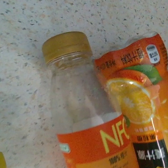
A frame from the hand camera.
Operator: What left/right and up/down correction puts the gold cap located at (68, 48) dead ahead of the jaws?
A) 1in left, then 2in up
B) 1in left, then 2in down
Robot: A)
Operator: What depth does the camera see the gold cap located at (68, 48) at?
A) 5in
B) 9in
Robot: A)
